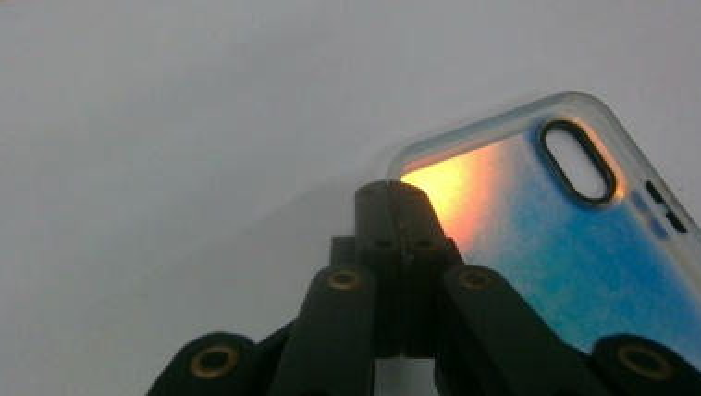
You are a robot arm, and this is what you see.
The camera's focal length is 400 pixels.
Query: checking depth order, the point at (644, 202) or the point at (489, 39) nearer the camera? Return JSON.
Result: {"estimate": "point at (644, 202)"}
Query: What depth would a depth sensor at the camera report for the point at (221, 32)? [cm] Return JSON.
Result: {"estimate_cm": 13.8}
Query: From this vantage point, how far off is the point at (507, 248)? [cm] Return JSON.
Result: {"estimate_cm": 11.4}
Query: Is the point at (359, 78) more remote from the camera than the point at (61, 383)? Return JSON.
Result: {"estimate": true}
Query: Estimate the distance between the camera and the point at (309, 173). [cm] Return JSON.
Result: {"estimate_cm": 12.0}
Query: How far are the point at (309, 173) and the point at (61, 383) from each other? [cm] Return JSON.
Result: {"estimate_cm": 8.1}
